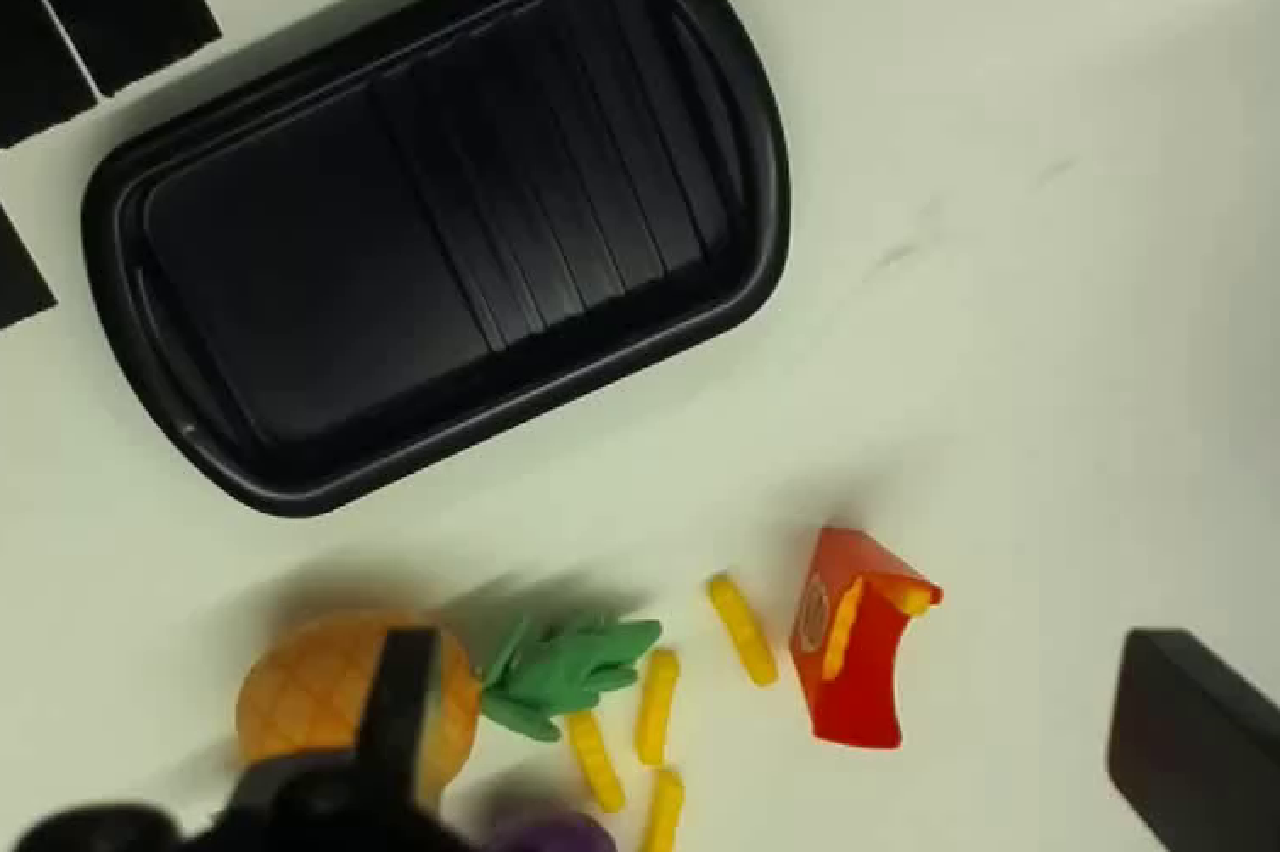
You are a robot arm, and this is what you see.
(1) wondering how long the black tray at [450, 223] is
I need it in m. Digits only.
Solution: 0.262
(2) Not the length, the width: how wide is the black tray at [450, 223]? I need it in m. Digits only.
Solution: 0.153
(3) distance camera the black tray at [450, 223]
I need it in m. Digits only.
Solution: 0.475
